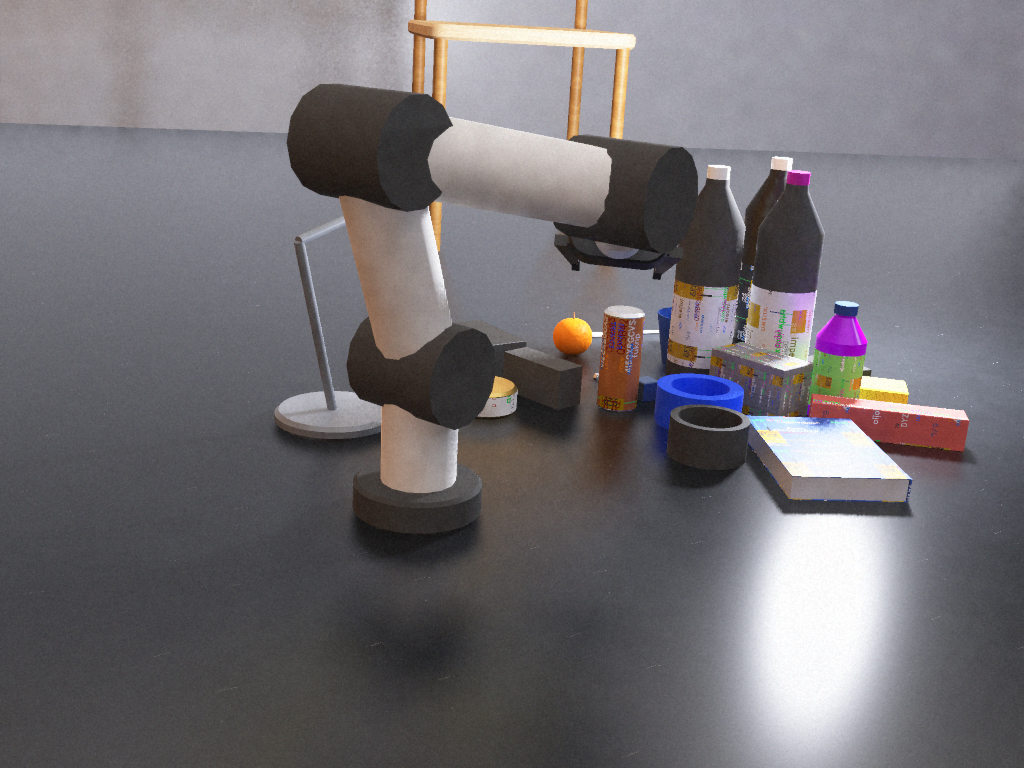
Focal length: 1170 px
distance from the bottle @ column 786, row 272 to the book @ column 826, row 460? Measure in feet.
1.1 ft
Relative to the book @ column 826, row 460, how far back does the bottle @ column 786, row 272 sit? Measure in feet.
0.8 ft
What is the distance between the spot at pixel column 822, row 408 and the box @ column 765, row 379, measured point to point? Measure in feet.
0.3 ft
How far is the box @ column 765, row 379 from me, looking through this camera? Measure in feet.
5.0 ft
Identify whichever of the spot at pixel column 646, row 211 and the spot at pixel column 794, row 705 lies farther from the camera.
The spot at pixel column 646, row 211
